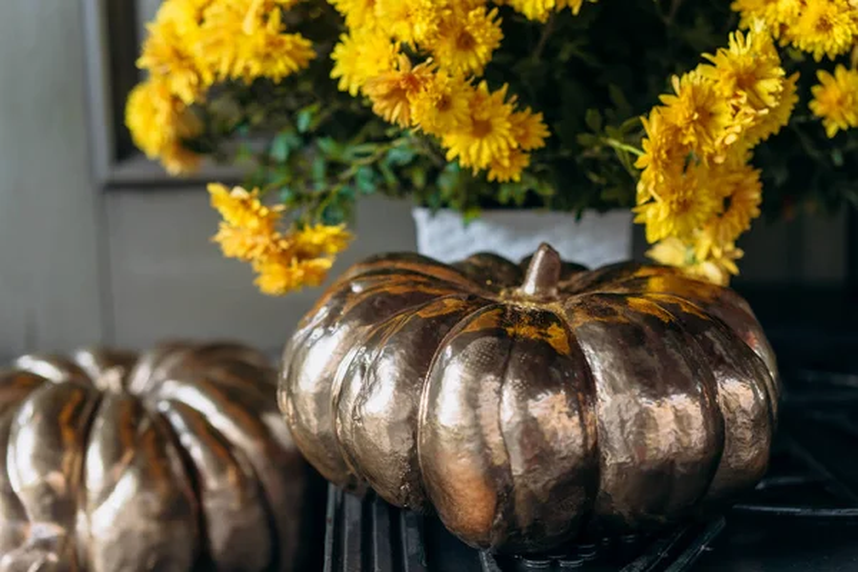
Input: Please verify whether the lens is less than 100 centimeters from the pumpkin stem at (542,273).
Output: Yes.
